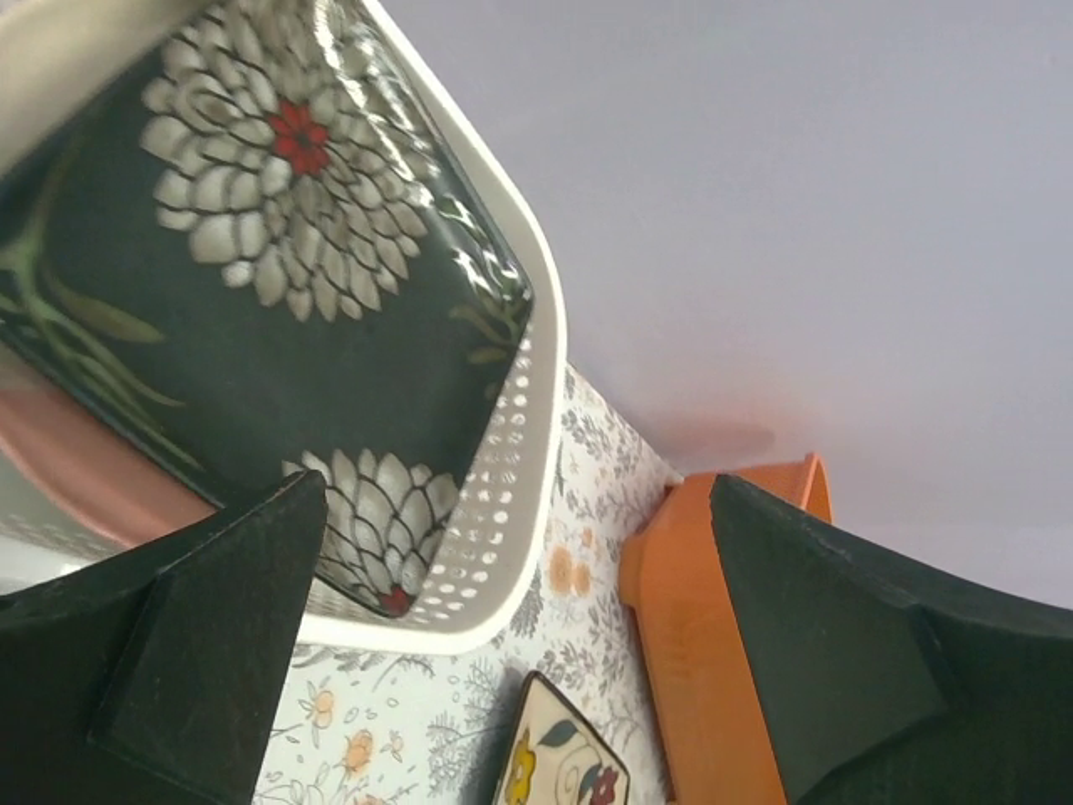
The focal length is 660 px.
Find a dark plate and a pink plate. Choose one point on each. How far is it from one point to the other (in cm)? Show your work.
Dark plate: at (252, 269), depth ≈ 22.8 cm
Pink plate: at (67, 457), depth ≈ 18.7 cm
Gap across the image ≈ 7.2 cm
Depth gap = 22.8 - 18.7 = 4.1 cm
Total distance = √(gap across the image² + depth gap²) = √(7.2² + 4.1²) = 8.3 cm
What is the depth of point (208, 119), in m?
0.22
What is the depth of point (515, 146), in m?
0.40
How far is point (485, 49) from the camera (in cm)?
34.2
